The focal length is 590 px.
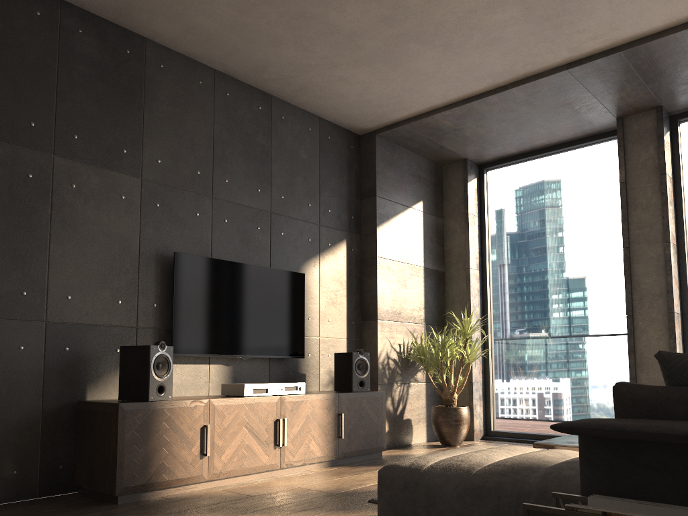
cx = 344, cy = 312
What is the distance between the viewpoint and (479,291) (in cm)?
641

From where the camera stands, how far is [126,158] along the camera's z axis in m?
3.98

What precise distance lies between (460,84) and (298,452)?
3198 millimetres

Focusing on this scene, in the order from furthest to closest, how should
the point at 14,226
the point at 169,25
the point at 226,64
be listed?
the point at 226,64, the point at 169,25, the point at 14,226

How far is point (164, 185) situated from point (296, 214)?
1.29 m

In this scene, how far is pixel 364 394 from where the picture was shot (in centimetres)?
485

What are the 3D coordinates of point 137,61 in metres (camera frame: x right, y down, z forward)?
(-1.42, -1.73, 4.09)

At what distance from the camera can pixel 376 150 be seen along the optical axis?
18.9 ft

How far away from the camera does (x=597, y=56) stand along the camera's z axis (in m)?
4.38

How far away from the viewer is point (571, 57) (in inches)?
175

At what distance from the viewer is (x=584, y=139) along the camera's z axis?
5.83m

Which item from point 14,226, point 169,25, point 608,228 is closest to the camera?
point 14,226

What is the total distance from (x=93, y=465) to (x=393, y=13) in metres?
3.38

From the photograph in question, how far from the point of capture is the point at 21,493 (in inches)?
132

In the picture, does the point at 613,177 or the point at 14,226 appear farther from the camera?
the point at 613,177

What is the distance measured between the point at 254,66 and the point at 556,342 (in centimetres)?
381

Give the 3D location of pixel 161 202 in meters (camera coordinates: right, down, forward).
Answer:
(-1.28, -0.77, 4.15)

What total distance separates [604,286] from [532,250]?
830mm

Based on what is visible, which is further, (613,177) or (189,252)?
(613,177)

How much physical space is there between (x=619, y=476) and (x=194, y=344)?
3.06 m

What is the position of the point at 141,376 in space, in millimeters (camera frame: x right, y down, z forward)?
(-1185, 375, 3470)

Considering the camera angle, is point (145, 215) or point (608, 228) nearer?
point (145, 215)

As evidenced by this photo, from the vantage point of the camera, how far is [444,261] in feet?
21.5
